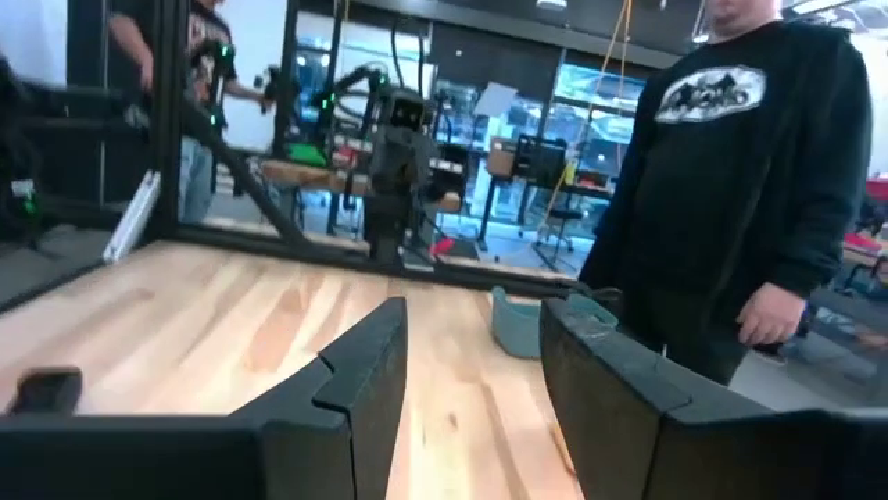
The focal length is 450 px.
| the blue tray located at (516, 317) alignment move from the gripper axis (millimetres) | right 78, down 210 |
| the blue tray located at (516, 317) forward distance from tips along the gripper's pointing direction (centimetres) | 38.4 |
